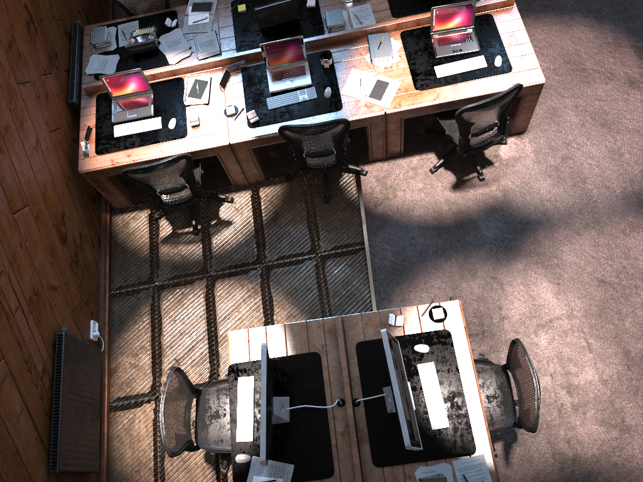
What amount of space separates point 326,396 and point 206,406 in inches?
39.3

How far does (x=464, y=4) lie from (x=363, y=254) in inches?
91.8

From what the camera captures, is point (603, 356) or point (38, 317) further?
point (603, 356)

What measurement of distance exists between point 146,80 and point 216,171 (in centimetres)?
109

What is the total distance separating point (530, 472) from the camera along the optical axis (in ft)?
13.8

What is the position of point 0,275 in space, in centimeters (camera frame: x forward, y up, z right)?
(375, -23, -216)

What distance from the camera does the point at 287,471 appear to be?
12.2 ft

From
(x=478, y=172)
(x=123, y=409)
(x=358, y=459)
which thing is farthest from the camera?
(x=478, y=172)

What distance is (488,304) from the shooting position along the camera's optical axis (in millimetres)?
4746

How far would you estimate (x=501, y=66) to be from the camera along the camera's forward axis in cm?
480

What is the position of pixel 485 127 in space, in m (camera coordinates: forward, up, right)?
(4.69, 0.96, 1.38)

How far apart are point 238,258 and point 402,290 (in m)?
1.55

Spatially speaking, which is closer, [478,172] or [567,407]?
[567,407]

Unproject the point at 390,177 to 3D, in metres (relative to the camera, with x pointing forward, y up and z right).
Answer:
(5.33, 0.60, 0.66)

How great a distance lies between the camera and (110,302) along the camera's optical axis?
517 centimetres

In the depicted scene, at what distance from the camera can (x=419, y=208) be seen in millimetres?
5181

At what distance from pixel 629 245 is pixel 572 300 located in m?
0.74

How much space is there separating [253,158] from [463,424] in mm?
2879

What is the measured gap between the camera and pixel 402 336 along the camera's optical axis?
3.99m

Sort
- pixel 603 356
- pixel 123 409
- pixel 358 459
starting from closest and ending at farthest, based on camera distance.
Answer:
1. pixel 358 459
2. pixel 603 356
3. pixel 123 409

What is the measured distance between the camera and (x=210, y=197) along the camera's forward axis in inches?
213

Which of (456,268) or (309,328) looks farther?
(456,268)

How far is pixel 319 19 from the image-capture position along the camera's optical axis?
526cm
